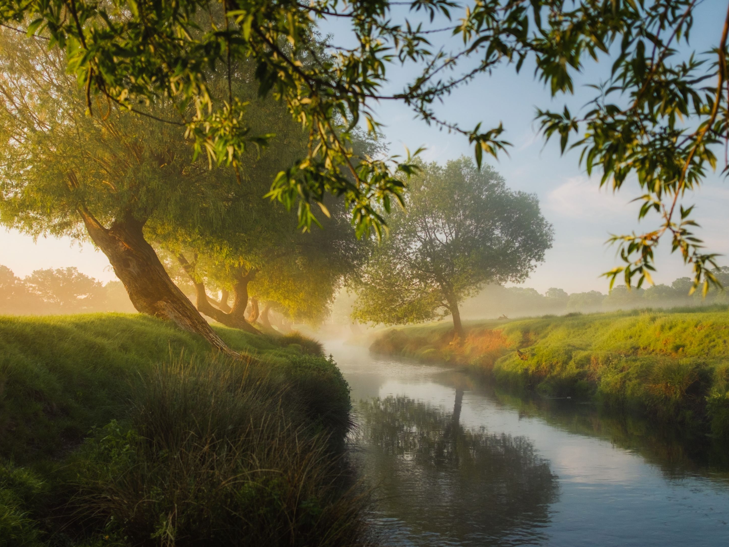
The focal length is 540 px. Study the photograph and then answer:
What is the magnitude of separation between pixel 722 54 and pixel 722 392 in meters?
12.8

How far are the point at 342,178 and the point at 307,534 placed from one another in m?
3.63

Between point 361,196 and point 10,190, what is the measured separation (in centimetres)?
1510

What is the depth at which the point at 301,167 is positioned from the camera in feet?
10.7

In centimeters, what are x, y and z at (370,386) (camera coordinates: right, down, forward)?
(30, 514, 2444)

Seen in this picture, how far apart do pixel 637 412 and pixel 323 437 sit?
1061 cm

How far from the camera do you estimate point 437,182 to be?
37.5 m

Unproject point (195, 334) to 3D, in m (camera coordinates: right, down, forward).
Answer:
(-5.15, 1.86, 16.39)

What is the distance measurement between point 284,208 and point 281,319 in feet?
208

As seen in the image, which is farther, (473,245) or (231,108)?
(473,245)

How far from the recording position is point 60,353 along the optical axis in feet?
33.4

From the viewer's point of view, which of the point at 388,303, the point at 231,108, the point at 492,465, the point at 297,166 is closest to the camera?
the point at 297,166

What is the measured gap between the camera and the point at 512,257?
124ft

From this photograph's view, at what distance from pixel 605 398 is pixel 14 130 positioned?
19.4 meters

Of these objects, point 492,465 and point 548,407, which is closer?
point 492,465

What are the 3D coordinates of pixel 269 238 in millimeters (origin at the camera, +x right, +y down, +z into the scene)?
(-3121, -1159, 17642)

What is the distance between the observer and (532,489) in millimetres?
9500

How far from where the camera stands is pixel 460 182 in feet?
124

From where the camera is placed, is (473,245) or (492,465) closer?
(492,465)

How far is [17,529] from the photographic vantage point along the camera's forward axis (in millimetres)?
4750

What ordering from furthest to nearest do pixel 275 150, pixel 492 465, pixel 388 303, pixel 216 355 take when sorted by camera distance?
pixel 388 303 → pixel 275 150 → pixel 216 355 → pixel 492 465

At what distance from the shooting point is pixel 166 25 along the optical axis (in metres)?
4.03

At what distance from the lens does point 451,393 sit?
854 inches
